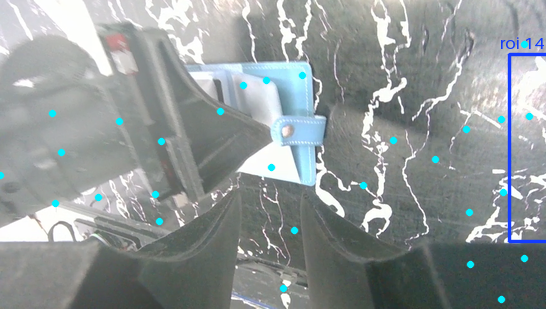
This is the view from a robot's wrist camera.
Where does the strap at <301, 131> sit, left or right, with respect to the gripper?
In the photo, the strap at <301, 131> is found to the right of the gripper.

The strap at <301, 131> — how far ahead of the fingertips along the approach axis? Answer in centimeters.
Only counting the approach direction, the strap at <301, 131> is forward of the fingertip plane by 7.0 cm.

